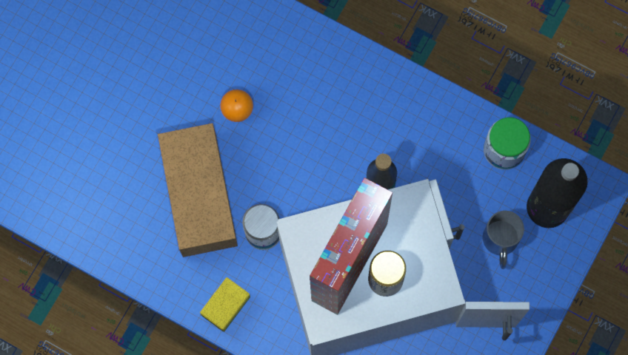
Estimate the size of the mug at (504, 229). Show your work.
True size: about 9.1 cm
Endpoints: (492, 252), (514, 213)
Size in pixels = sqrt((514 - 492)^2 + (252 - 213)^2) = 45 px
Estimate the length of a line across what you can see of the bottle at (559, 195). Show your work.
True size: about 8.3 cm
Endpoints: (538, 182), (575, 204)
Size in pixels = sqrt((575 - 538)^2 + (204 - 182)^2) = 43 px
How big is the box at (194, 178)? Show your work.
True size: about 25.2 cm
Endpoints: (185, 129), (209, 251)
Size in pixels = sqrt((209 - 185)^2 + (251 - 129)^2) = 124 px
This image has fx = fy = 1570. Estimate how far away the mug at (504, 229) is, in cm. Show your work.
Depth = focal length * true size / size in pixels = 1570 * 9.1 / 45 = 317.5 cm
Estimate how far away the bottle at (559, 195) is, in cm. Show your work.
Depth = focal length * true size / size in pixels = 1570 * 8.3 / 43 = 303.0 cm
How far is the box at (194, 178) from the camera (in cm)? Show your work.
Depth = focal length * true size / size in pixels = 1570 * 25.2 / 124 = 319.1 cm
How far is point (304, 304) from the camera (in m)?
2.92
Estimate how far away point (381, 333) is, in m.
3.00
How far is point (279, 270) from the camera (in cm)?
317.9
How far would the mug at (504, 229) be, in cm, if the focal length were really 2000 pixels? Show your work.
Depth = focal length * true size / size in pixels = 2000 * 9.1 / 45 = 404.4 cm
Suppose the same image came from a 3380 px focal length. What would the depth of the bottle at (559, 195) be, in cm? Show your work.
Depth = focal length * true size / size in pixels = 3380 * 8.3 / 43 = 652.4 cm
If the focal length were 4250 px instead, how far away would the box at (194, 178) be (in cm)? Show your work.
Depth = focal length * true size / size in pixels = 4250 * 25.2 / 124 = 863.7 cm
